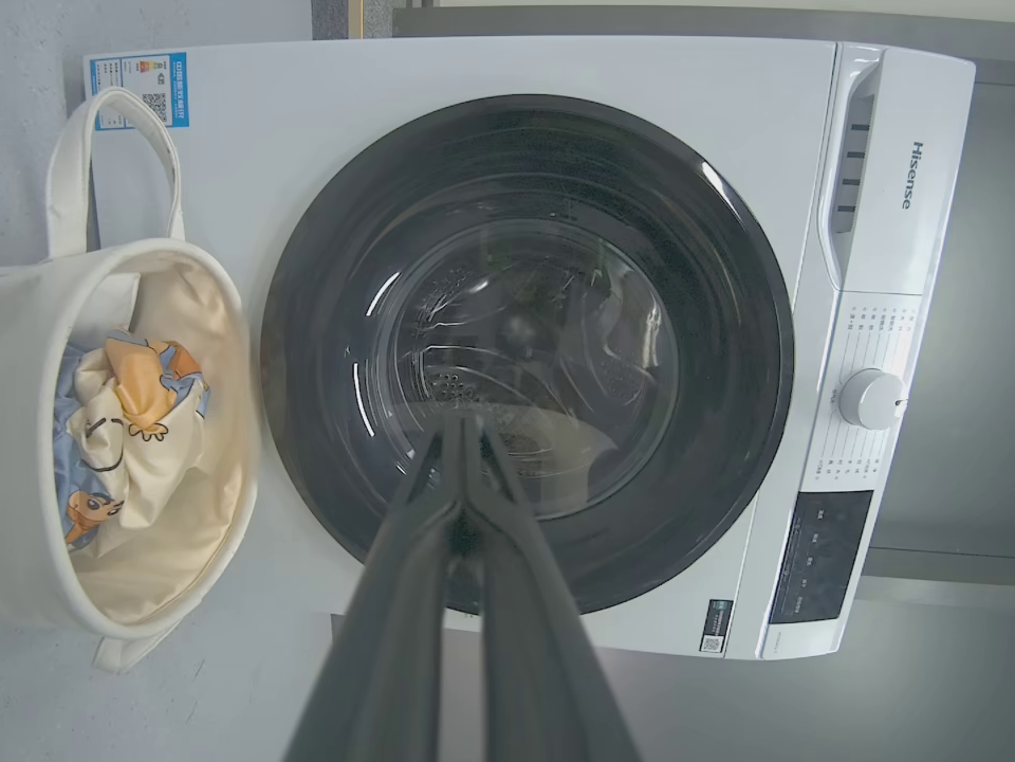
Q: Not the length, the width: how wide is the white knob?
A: 0.053 meters
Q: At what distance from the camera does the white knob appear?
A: 0.469 meters
